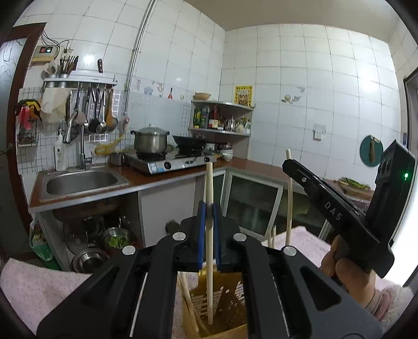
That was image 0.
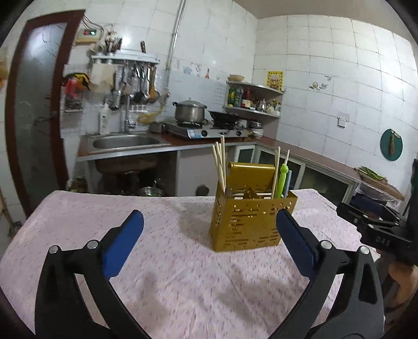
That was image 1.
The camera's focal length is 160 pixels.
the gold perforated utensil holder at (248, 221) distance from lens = 10.7 in.
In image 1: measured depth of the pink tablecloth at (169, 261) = 9.8 in.
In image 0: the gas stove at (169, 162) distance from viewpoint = 40.2 in.
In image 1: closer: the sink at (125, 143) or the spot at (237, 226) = The spot at (237, 226).
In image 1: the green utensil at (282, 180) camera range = 12.7 in.
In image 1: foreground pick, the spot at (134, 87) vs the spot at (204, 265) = The spot at (204, 265).
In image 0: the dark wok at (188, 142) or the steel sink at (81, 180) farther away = The dark wok.
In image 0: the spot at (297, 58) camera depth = 54.0 in.
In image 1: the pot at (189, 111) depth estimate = 45.9 in.
